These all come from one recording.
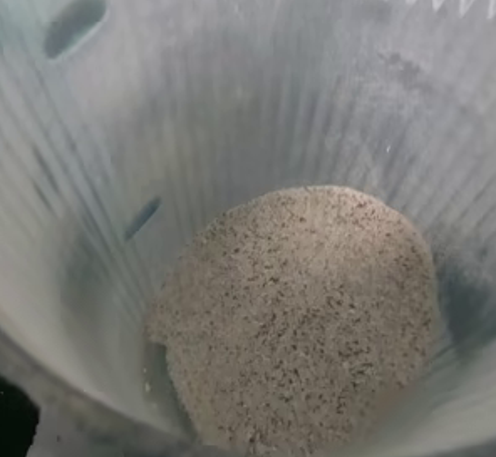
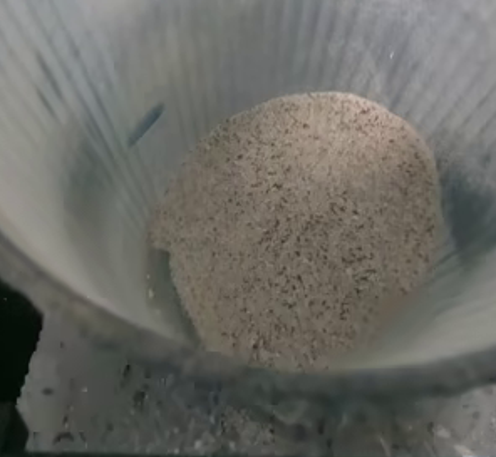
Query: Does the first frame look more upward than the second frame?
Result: Yes
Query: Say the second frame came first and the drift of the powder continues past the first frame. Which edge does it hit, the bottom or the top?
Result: The bottom
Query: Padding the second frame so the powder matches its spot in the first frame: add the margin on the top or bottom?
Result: Top
